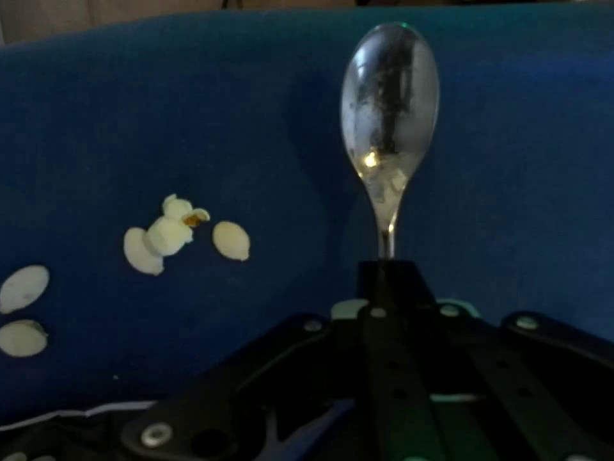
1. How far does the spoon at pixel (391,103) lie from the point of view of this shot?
0.164 m.
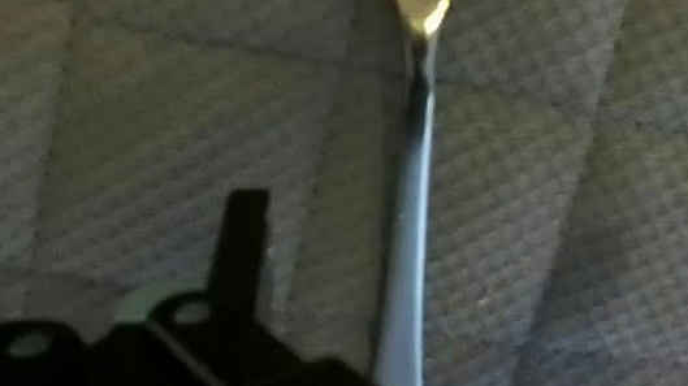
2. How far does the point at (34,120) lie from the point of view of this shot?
0.185 m.
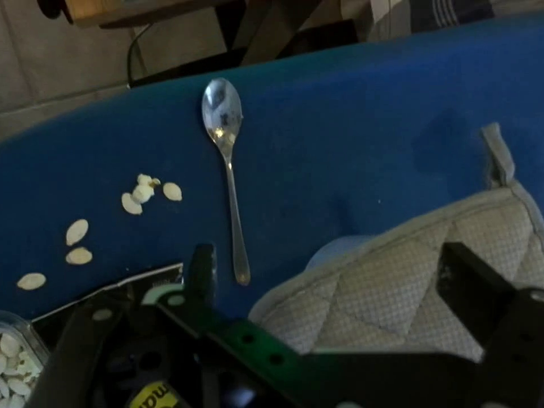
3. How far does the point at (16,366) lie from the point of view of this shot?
0.290 m.
